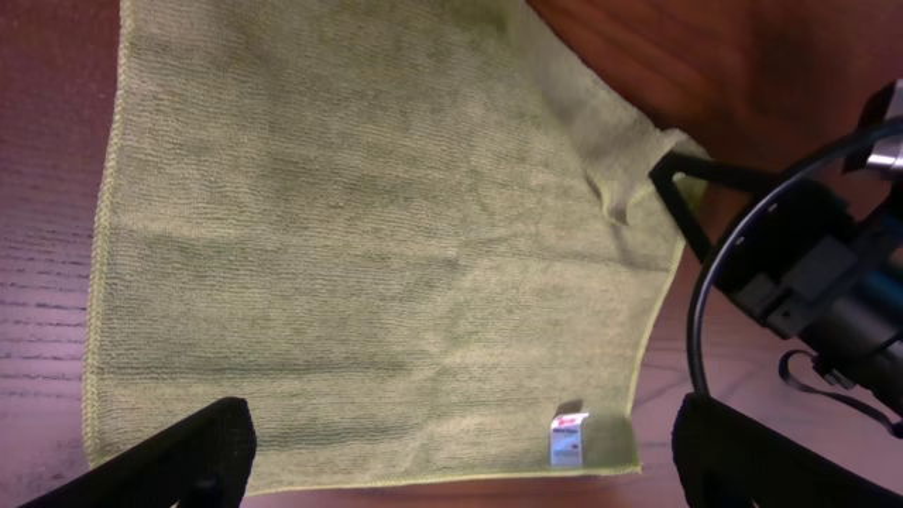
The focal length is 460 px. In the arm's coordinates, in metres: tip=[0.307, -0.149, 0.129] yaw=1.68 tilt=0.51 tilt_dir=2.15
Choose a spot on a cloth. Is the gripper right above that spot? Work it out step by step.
Cloth: at (377, 268)
Spot straight below the gripper: (321, 264)
Error right in the image ~ 0.028 m
Error up in the image ~ -0.005 m
Image right, in the arm's axes = (cos(yaw), sin(yaw)) = (cos(1.68), sin(1.68)) = (-0.109, 0.994)
Image up, in the arm's axes = (-sin(yaw), cos(yaw)) = (-0.994, -0.109)
Move = error right * image right + error up * image up = 0.028 * (-0.109, 0.994) + (-0.005) * (-0.994, -0.109) = (0.002, 0.028) m
Target = tip + move = (0.307, -0.149) + (0.002, 0.028) = (0.309, -0.121) m
Length of the move = sqrt(0.002**2 + 0.028**2) = 0.028 m
Lined up (within 0.02 m)? 0.028 >= 0.02, so no
